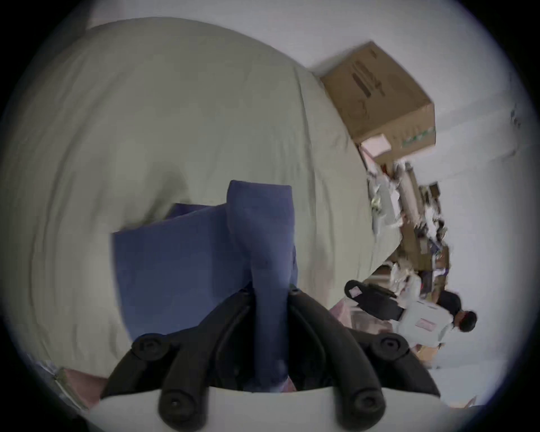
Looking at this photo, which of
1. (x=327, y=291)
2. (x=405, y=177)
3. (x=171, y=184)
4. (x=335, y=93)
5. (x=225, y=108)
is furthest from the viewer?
(x=405, y=177)

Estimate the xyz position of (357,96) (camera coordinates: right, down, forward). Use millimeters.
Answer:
(469, -645, 617)

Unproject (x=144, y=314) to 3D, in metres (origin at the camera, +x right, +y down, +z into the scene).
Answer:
(-0.135, 0.105, 0.116)

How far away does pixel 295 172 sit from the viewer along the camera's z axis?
323mm

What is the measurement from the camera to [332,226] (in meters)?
0.36

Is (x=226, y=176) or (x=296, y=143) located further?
(x=296, y=143)

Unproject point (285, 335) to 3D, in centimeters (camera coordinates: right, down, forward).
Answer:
(0.8, 6.8, 7.5)

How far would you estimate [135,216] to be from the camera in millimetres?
143

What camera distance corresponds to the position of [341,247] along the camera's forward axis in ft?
1.21

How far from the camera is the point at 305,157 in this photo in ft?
1.18

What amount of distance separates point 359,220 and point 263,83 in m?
0.51

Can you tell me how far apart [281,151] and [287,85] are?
343 millimetres

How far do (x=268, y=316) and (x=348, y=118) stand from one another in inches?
36.86

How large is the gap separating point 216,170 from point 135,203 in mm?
121

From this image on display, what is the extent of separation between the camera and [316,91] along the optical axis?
0.59 meters

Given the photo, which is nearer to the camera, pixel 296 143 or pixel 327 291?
pixel 327 291

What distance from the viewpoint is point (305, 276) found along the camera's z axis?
275 millimetres

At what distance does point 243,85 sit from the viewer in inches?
11.97

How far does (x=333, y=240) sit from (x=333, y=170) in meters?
0.21

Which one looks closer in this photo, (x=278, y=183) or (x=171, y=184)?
(x=171, y=184)

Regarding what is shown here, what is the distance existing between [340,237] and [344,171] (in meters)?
0.24

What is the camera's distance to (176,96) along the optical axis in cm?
19.8

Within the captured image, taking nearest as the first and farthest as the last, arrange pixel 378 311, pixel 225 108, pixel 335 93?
pixel 378 311 < pixel 225 108 < pixel 335 93
